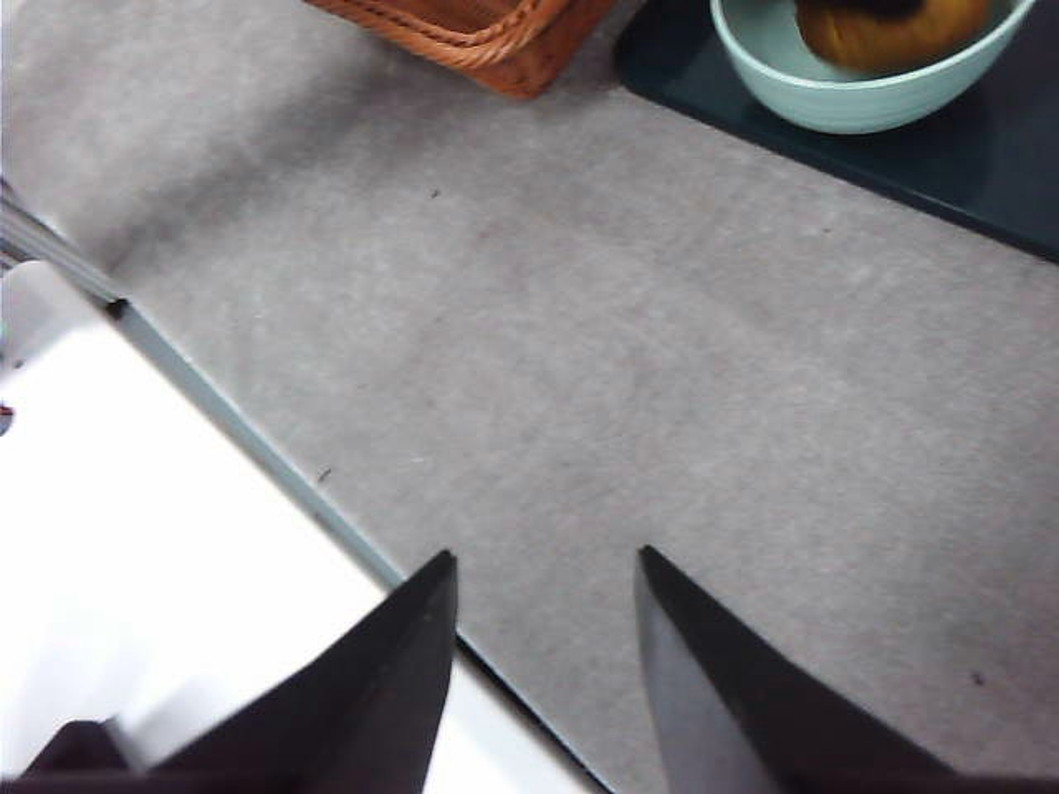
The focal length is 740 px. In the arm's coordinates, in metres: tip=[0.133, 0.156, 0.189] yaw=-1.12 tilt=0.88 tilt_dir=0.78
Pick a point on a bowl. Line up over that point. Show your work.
Bowl: pixel (824, 98)
Going straight down, the gripper lands at: (715, 675)
Gap right in the picture ≈ 0.069 m
Gap up in the picture ≈ 0.195 m
Picture right, in the arm's axes = (cos(yaw), sin(yaw)) = (cos(-1.12), sin(-1.12)) = (0.436, -0.900)
Picture up, in the arm's axes = (-sin(yaw), cos(yaw)) = (0.900, 0.436)
Move = gap right × picture right + gap up × picture up = 0.069 × (0.436, -0.900) + 0.195 × (0.900, 0.436) = (0.206, 0.023) m
Target = tip + move = (0.133, 0.156) + (0.206, 0.023) = (0.339, 0.179) m
Distance to move = √(0.206² + 0.023²) = 0.207 m
Already lined up (within 0.02 m)? 0.207 ≥ 0.02, so no
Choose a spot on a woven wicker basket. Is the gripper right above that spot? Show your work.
Woven wicker basket: pixel (513, 45)
Going straight down, the gripper lands at: (715, 675)
Gap right in the picture ≈ -0.053 m
Gap up in the picture ≈ 0.259 m
Picture right, in the arm's axes = (cos(yaw), sin(yaw)) = (cos(-1.12), sin(-1.12)) = (0.436, -0.900)
Picture up, in the arm's axes = (-sin(yaw), cos(yaw)) = (0.900, 0.436)
Move = gap right × picture right + gap up × picture up = -0.053 × (0.436, -0.900) + 0.259 × (0.900, 0.436) = (0.210, 0.161) m
Target = tip + move = (0.133, 0.156) + (0.210, 0.161) = (0.343, 0.317) m
Distance to move = √(0.210² + 0.161²) = 0.265 m
Lined up (within 0.02 m)? 0.265 ≥ 0.02, so no
